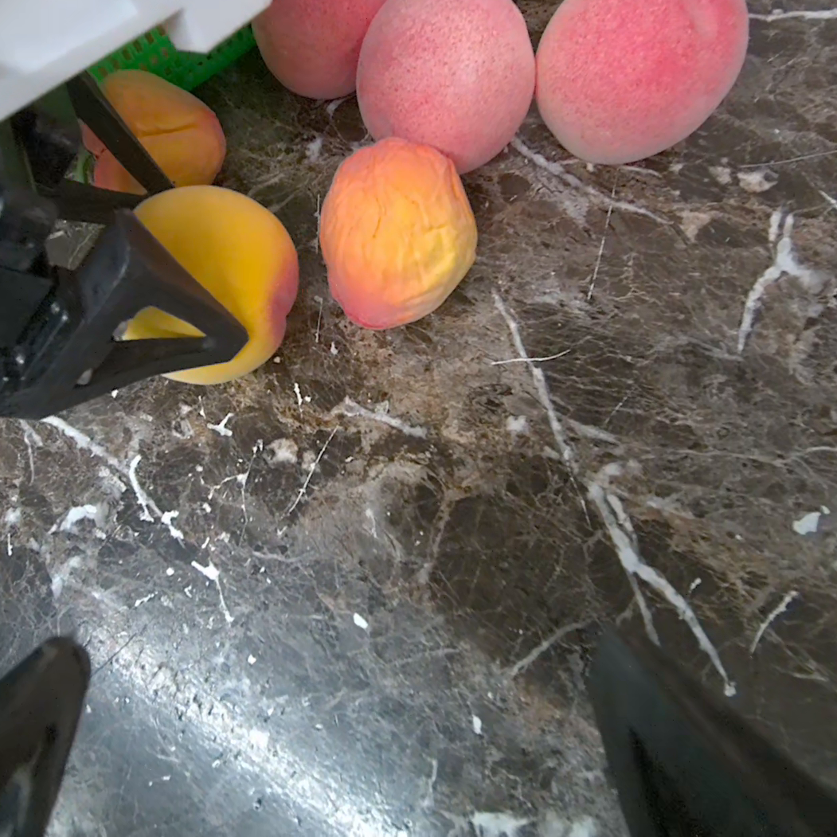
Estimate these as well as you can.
Question: The orange-red peach at pixel column 396, row 217: how wide, in inches?
Answer: 2.5 inches

Question: Work out how far the orange-red peach at pixel column 396, row 217 is from the camera's viewpoint. In inches, please.
Answer: 8.3 inches

